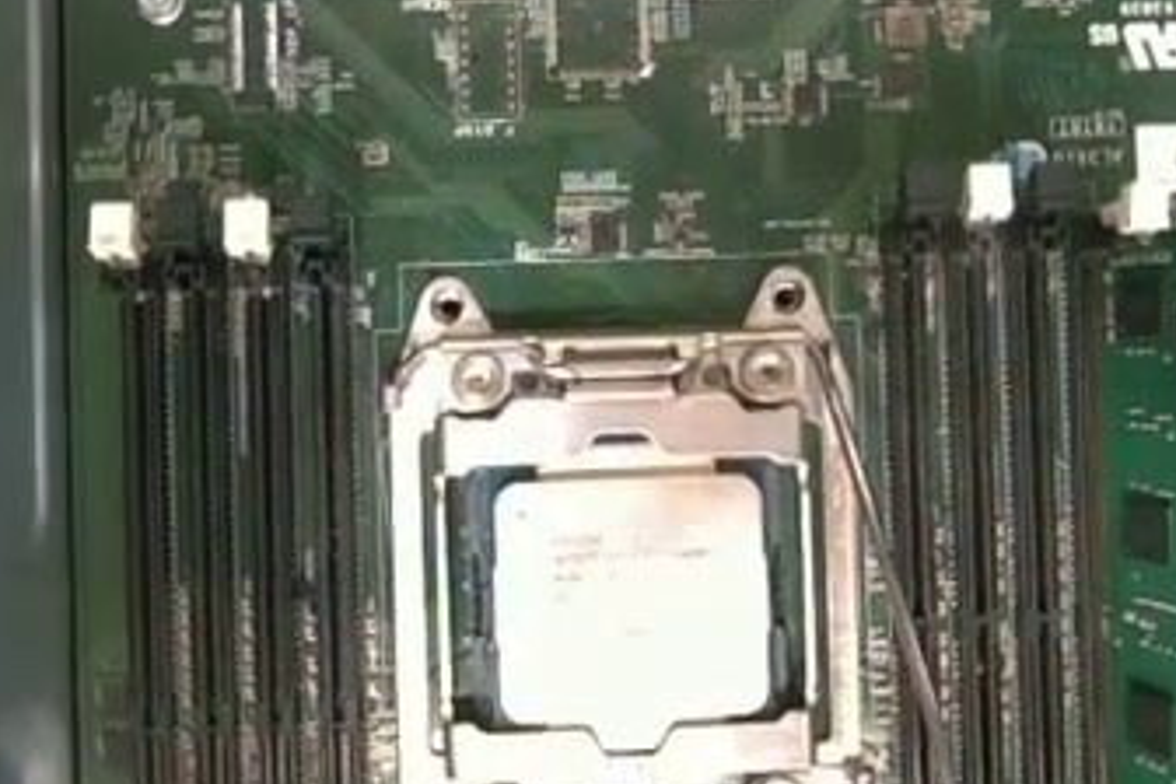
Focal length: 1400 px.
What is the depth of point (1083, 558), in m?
0.23
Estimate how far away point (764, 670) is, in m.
0.22
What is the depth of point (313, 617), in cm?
22.5
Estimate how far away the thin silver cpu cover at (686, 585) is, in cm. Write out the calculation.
True size: about 7.6 cm
Edge pixels: (394, 597), (859, 579)
Size in the image = sqrt((859 - 394)^2 + (597 - 579)^2) = 465 px
Distance = focal length * true size / size in the image = 1400 * 7.6 / 465 = 22.9 cm
